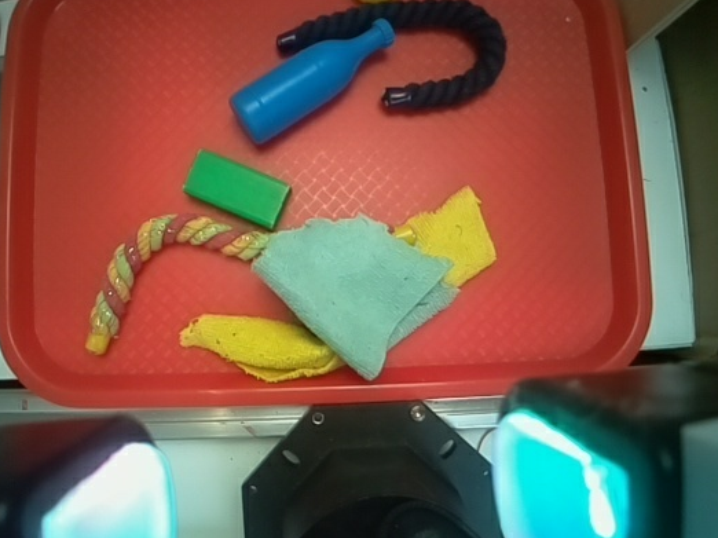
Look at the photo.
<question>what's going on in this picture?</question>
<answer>a gripper's camera looks down at a red tray holding a blue bottle, a green block, a dark rope, a multicolored twisted rope, and some teal and yellow cloth.</answer>
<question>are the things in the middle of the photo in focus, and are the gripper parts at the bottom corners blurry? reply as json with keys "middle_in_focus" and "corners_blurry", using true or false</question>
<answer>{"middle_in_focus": true, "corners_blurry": true}</answer>
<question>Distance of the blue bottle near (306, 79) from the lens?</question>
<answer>0.278 m</answer>
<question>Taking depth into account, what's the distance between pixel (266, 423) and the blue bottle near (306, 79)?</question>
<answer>0.215 m</answer>
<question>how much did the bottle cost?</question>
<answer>can't tell the price from a photo.</answer>
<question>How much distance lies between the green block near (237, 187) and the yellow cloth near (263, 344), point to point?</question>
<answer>0.098 m</answer>
